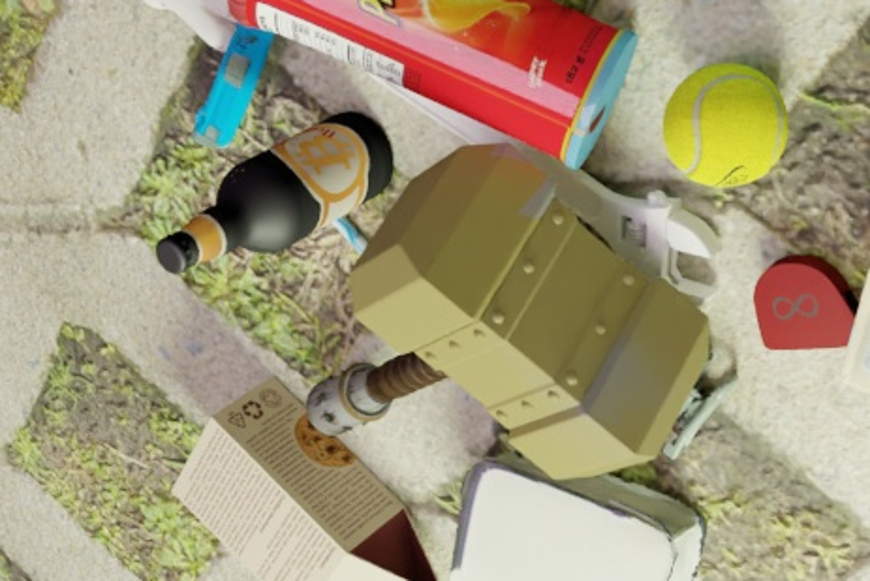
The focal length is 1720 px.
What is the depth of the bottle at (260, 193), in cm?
105.3
